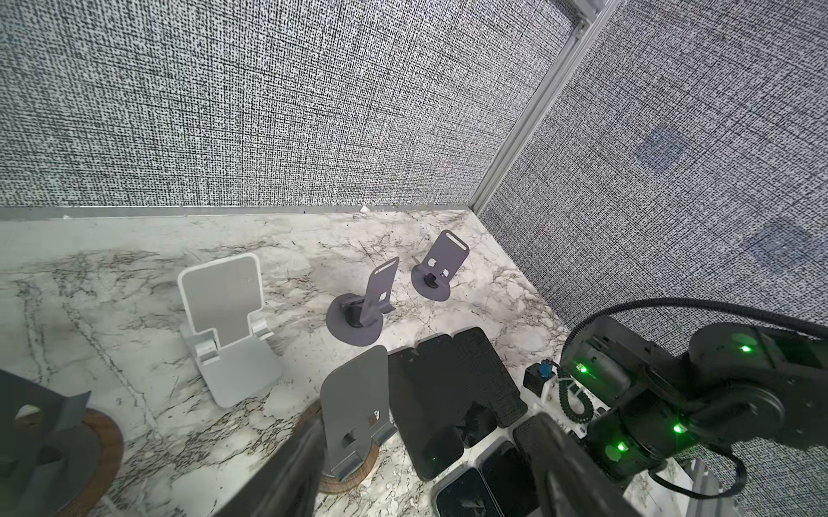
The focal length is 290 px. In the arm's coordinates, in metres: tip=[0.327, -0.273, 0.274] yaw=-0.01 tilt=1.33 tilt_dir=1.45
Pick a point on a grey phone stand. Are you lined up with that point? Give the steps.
Grey phone stand: at (225, 331)
Spot straight below the gripper: below the picture
Gap right in the picture ≈ -0.120 m
Gap up in the picture ≈ 0.144 m
Picture right, in the arm's axes = (cos(yaw), sin(yaw)) = (cos(-0.01), sin(-0.01)) = (1.000, -0.010)
Picture up, in the arm's axes = (-sin(yaw), cos(yaw)) = (0.010, 1.000)
Move = gap right · picture right + gap up · picture up = -0.120 · (1.000, -0.010) + 0.144 · (0.010, 1.000) = (-0.119, 0.145) m
New position = tip + move = (0.327, -0.273) + (-0.119, 0.145) = (0.208, -0.128) m
Distance to move = √((-0.119)² + 0.145²) = 0.188 m
Lined up (within 0.02 m)? 0.188 ≥ 0.02, so no
